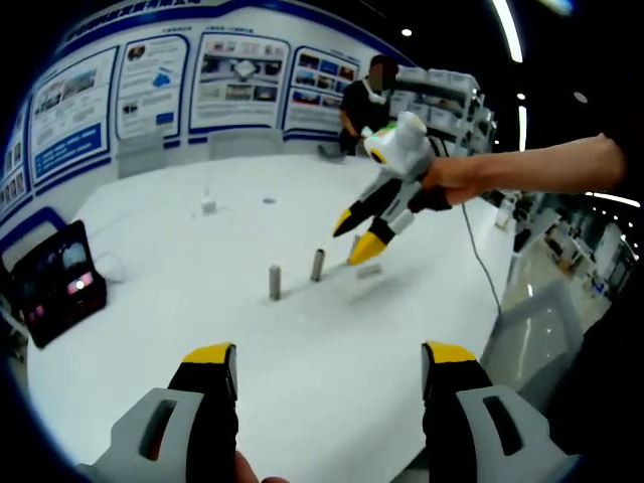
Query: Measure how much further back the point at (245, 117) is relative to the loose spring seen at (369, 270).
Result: about 1.4 m
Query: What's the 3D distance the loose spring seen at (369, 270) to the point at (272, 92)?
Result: about 2.2 m
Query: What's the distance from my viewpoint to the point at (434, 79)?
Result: about 1.7 m
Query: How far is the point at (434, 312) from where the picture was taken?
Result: about 0.3 m
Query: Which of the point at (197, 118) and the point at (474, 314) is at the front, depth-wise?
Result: the point at (474, 314)
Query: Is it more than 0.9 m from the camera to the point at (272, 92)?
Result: yep
